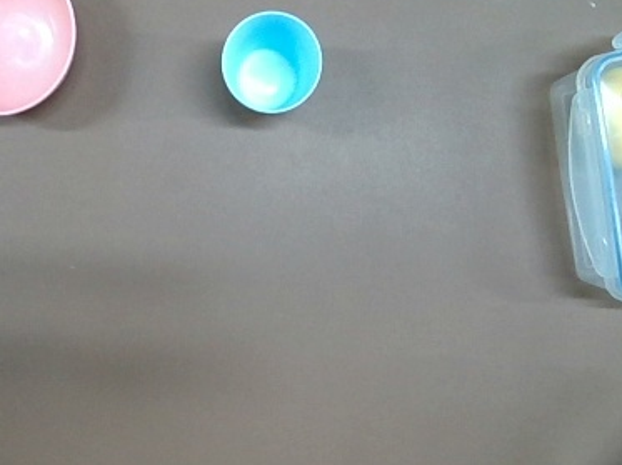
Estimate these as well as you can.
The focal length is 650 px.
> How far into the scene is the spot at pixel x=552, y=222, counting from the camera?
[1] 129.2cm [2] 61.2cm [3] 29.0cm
[2]
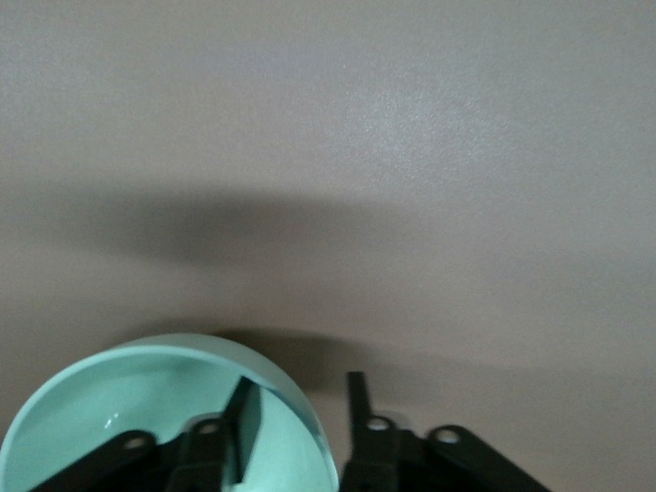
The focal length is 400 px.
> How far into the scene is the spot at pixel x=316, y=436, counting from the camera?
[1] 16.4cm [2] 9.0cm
[1]
